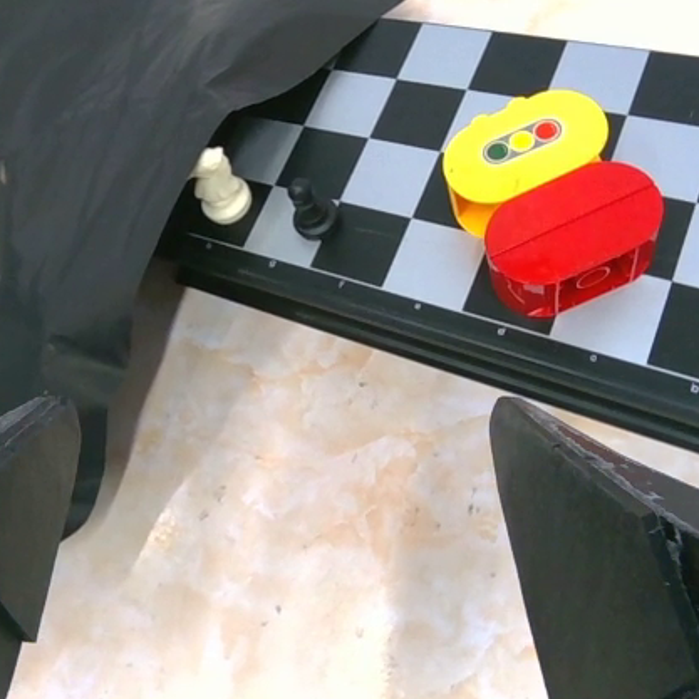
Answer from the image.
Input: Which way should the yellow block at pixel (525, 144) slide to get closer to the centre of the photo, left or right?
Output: left
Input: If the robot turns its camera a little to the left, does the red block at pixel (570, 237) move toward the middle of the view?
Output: no
